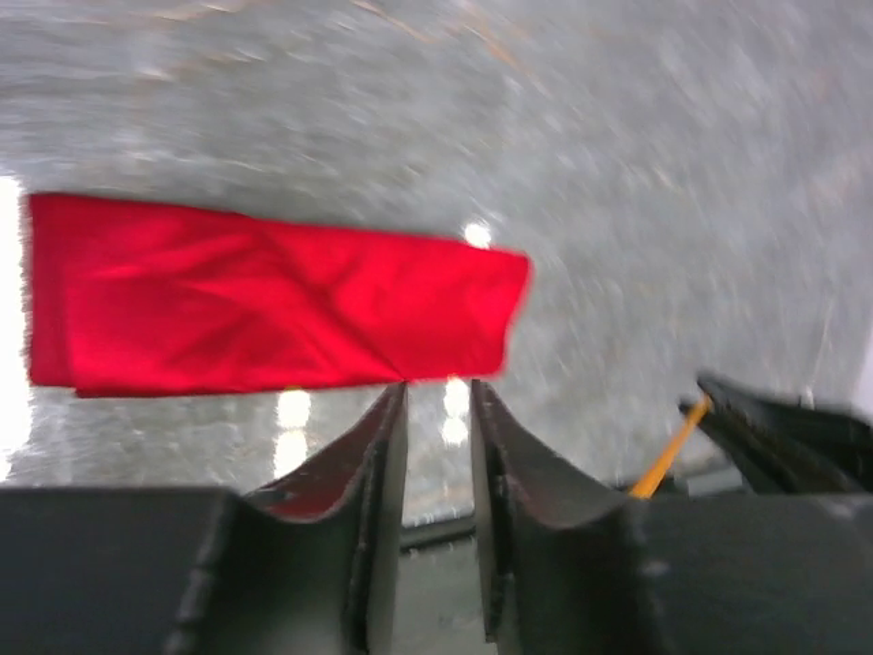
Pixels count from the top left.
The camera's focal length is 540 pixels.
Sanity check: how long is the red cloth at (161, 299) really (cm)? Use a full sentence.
At its longest, the red cloth at (161, 299) measures roughly 23.5 cm.

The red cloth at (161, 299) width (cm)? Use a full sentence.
The real-world width of the red cloth at (161, 299) is close to 7.9 cm.

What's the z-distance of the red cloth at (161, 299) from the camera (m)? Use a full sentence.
The z-distance from the camera to the red cloth at (161, 299) is 0.223 m.

